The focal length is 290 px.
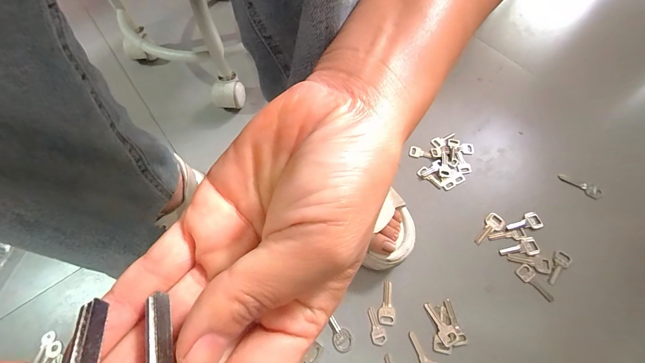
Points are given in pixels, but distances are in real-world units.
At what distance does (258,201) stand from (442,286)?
0.40 m

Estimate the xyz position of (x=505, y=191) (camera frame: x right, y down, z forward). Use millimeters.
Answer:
(272, 14, 425)

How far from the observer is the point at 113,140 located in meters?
0.22

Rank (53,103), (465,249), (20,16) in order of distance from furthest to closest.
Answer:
(465,249) > (53,103) > (20,16)

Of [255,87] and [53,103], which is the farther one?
[255,87]

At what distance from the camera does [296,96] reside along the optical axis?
0.349 feet

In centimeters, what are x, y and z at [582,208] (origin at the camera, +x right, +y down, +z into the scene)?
(37.3, 3.8, 41.1)

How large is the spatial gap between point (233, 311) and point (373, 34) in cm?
11.4

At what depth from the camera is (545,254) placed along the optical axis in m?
0.38

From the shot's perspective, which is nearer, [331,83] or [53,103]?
[331,83]

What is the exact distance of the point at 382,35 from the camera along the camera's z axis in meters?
0.12

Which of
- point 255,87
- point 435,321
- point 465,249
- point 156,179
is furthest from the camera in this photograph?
point 255,87

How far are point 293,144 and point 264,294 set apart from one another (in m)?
0.05

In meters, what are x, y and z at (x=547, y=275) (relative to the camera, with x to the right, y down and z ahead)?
(0.288, 0.120, 0.367)

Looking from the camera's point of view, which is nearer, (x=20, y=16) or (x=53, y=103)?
(x=20, y=16)

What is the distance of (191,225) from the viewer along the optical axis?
10.1 cm

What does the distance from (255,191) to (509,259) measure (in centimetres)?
40.2

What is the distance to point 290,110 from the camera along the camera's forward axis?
10.5cm

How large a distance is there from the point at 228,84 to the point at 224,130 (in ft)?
0.26

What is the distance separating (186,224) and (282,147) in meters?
0.04

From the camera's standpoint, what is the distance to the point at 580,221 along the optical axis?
1.303 ft

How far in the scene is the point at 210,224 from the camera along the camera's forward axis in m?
0.10

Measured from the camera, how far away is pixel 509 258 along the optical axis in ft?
1.25
